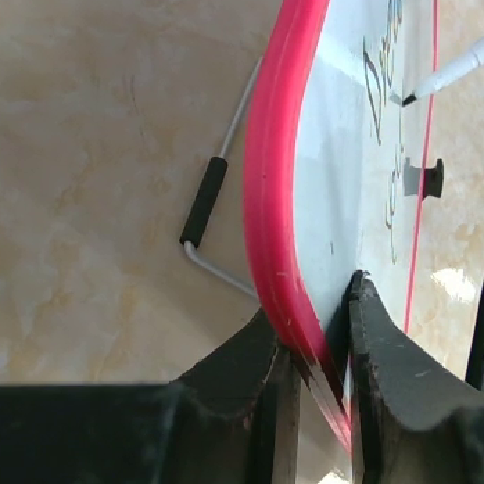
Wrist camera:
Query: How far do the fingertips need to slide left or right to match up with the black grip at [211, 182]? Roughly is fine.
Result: 0.06 m to the left, more or less.
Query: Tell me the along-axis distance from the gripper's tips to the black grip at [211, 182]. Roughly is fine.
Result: 0.12 m along the approach axis.
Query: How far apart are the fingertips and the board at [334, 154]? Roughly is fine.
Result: 0.05 m.
